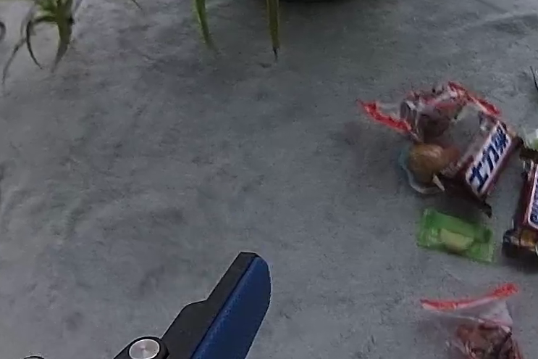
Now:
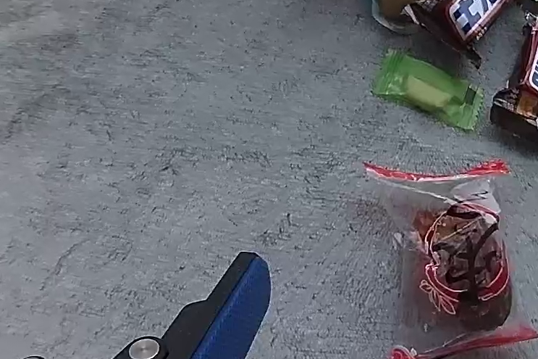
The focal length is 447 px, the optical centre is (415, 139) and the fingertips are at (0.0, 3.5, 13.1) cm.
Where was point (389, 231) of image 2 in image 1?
[440, 340]
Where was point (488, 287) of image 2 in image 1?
out of view
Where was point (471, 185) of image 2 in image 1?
[492, 306]
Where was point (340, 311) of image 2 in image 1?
out of view
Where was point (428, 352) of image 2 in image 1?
out of view
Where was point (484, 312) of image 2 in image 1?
out of view
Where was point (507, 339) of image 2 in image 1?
out of view
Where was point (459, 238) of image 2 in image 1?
[488, 344]
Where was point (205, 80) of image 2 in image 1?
[296, 248]
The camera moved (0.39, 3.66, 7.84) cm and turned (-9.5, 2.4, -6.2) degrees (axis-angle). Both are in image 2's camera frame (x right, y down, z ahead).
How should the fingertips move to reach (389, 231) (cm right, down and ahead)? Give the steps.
In image 1: (440, 340)
Lens distortion: too large to triangulate
Estimated depth ≈ 15.9 cm
Right of the camera = (x − centre x) × depth ÷ focal length = (389 − 415) × 15.9 ÷ 447 = -0.9 cm
Down from the camera = (y − centre y) × depth ÷ focal length = (231 − 139) × 15.9 ÷ 447 = 3.3 cm
Offset = (right, down, depth) − fingertips = (-0.9, 3.3, 15.9) − (0.0, 3.5, 13.1) = (-0.9, -0.2, 2.8) cm
Between the fingers? no
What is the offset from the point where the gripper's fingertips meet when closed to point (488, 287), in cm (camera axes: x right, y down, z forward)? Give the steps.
In image 1: out of view, so can't triangulate
Estimated depth ≈ 12.8 cm
Right of the camera ≈ 2.2 cm
Down from the camera ≈ 4.5 cm
Offset = (right, down, depth) − fingertips = (2.2, 4.5, 12.8) − (0.0, 3.5, 13.1) = (2.2, 1.0, -0.3) cm
Between the fingers? maybe
